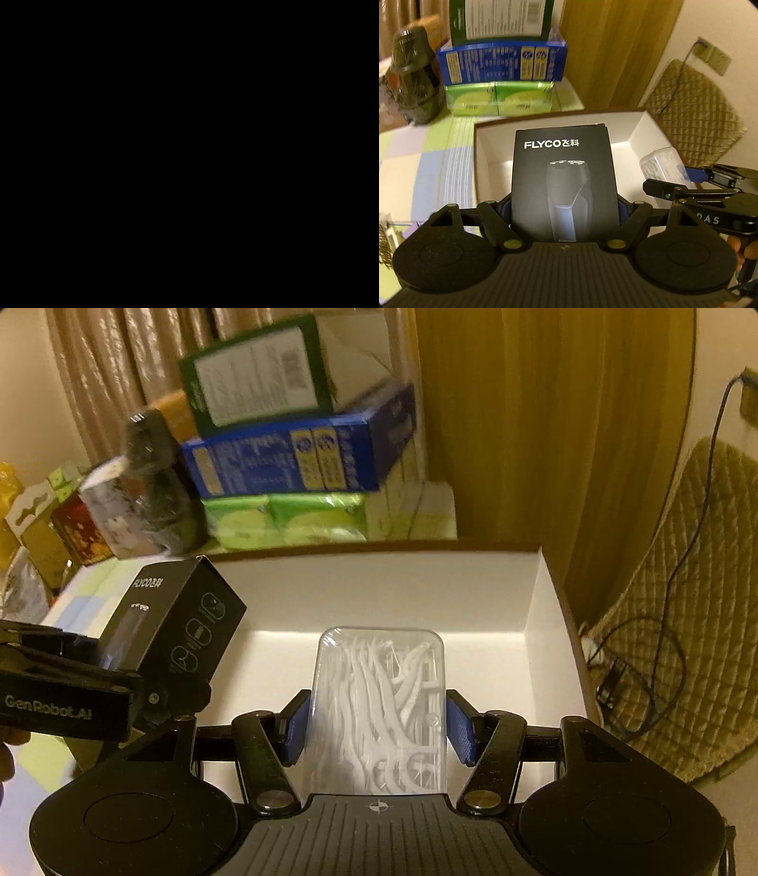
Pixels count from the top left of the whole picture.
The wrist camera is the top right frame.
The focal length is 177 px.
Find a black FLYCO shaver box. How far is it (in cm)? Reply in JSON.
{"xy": [564, 180], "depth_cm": 12.0}
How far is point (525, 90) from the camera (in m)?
0.367
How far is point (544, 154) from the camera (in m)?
0.130
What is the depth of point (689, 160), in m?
0.547
